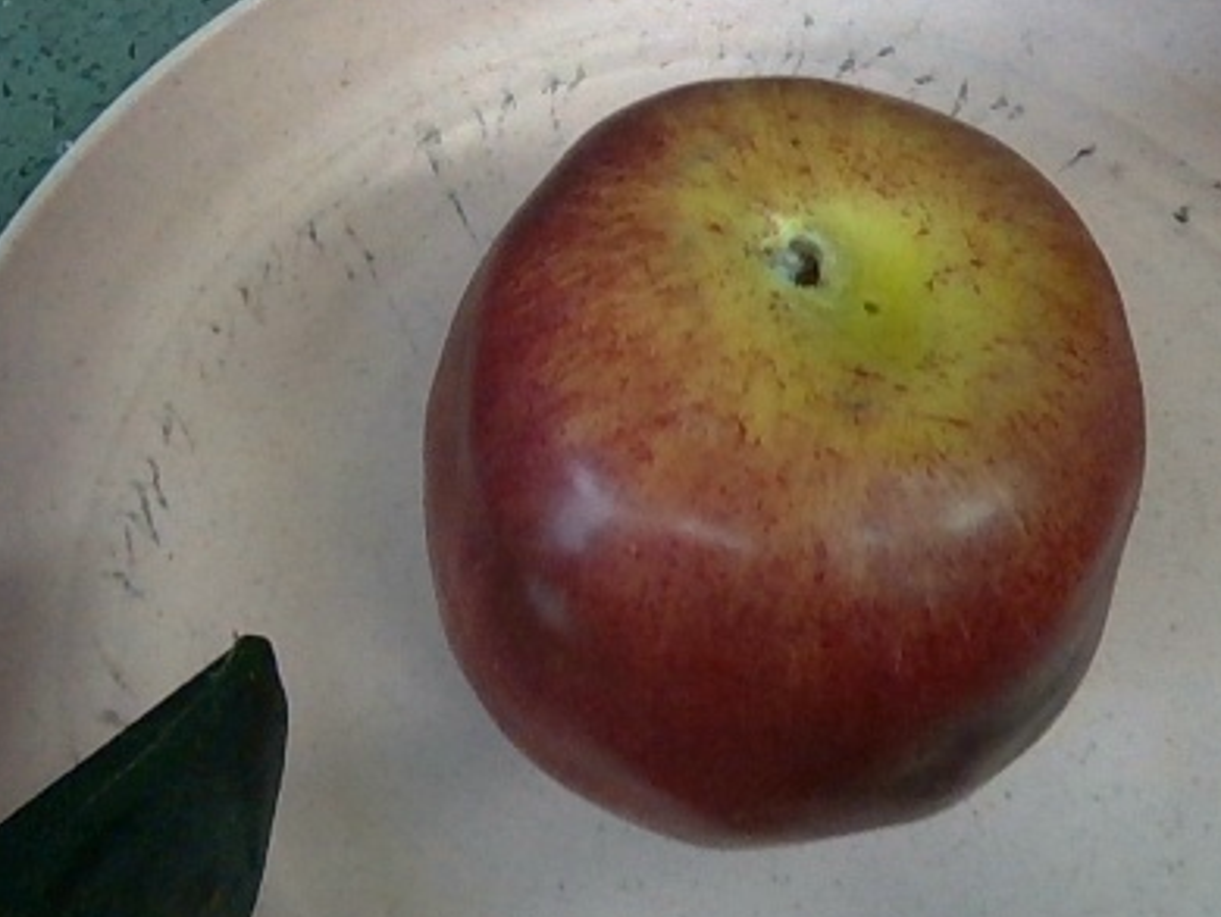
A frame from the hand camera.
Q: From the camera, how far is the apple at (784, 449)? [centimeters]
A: 10.5 cm.
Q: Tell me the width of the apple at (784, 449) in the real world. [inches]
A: 2.6 in.
